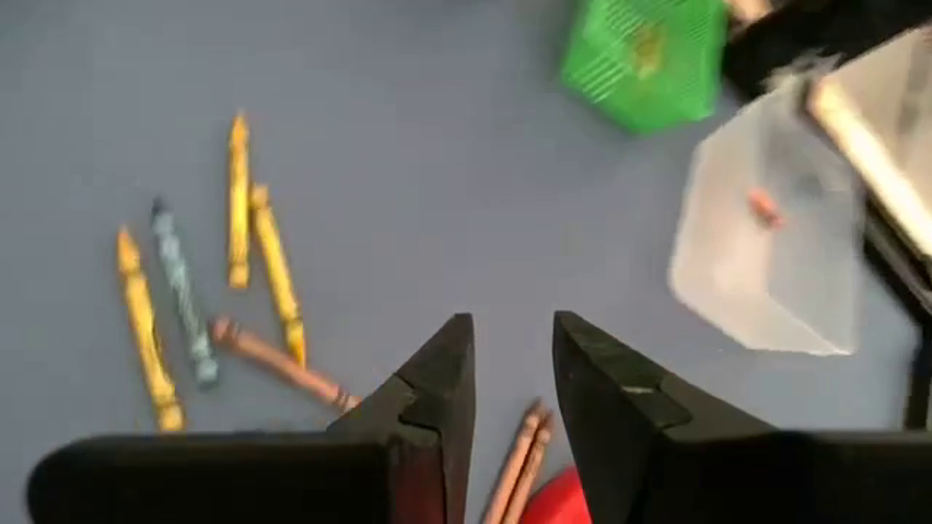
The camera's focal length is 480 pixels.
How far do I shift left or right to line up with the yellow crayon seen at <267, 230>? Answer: Left: 110 mm
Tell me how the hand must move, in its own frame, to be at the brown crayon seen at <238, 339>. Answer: Left: 116 mm, down: 55 mm, forward: 98 mm
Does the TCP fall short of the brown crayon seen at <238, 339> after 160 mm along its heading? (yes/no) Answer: No
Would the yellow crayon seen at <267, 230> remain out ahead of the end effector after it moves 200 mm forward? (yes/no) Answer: No
